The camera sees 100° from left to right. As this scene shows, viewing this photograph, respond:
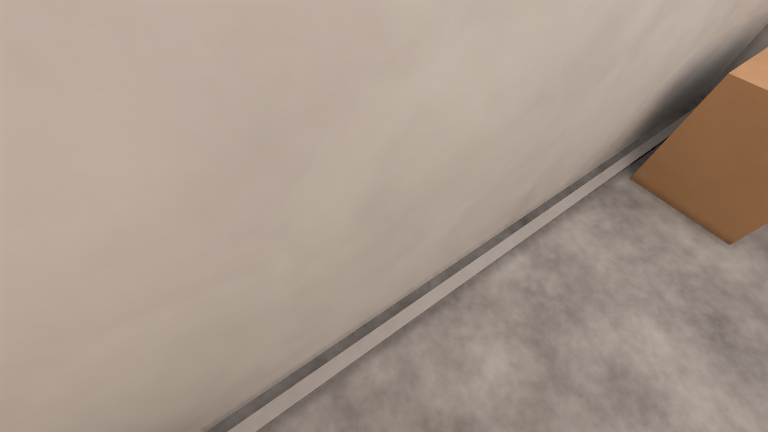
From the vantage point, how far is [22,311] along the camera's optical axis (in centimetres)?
38.5

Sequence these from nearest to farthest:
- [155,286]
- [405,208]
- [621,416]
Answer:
1. [155,286]
2. [405,208]
3. [621,416]

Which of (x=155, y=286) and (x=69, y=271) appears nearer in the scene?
(x=69, y=271)

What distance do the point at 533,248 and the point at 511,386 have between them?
0.604 meters

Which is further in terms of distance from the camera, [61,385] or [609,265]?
[609,265]

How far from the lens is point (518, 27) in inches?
22.08

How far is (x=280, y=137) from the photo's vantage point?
429 millimetres

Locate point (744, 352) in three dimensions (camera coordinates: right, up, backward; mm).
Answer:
(1358, -514, -1222)

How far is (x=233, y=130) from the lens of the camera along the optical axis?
0.383 m

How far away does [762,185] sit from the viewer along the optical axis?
4.323 feet

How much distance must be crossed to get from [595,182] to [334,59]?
66.47 inches

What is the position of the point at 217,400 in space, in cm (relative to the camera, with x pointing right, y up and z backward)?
(-47.1, -52.2, -91.8)

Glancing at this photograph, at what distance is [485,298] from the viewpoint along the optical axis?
1.323m

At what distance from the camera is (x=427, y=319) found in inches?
49.88

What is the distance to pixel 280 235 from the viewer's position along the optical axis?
57.2cm

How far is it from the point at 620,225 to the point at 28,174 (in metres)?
1.927

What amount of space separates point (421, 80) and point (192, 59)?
0.321m

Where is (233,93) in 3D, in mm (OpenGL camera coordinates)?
(-164, 133, -354)

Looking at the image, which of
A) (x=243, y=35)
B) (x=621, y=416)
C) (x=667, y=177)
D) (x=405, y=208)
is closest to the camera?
(x=243, y=35)

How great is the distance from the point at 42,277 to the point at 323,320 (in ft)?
2.234

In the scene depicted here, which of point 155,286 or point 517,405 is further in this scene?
point 517,405

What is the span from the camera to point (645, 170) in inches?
65.14

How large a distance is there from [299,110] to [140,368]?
56.9 centimetres
